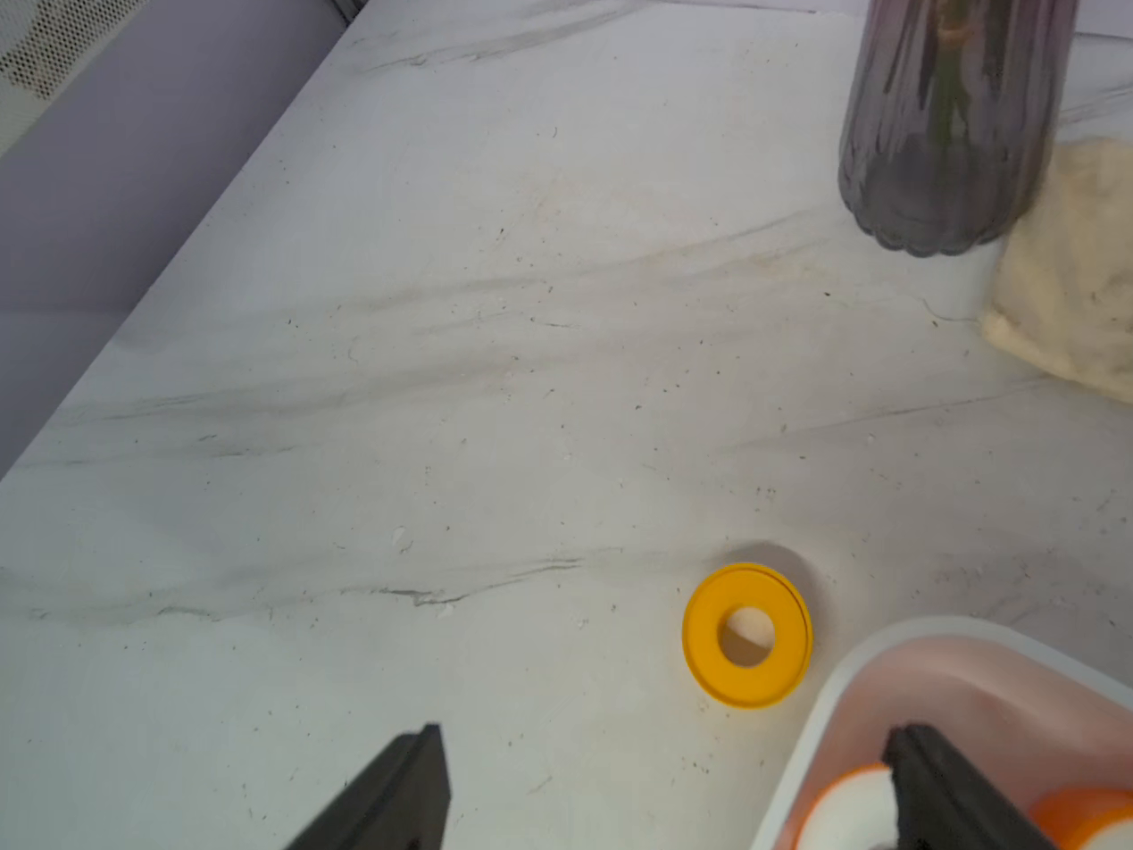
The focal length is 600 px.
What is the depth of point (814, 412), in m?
0.31
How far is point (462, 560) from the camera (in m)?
0.33
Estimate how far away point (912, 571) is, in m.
0.27
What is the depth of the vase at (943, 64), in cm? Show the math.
Actual size ≈ 9.3 cm
Opposite edges: (859, 49), (1063, 86)
Size in pixels = √((1063 − 859)² + (86 − 49)²) = 207 px
Distance = focal length × actual size / size in pixels = 600 × 9.3 / 207 = 27.0 cm
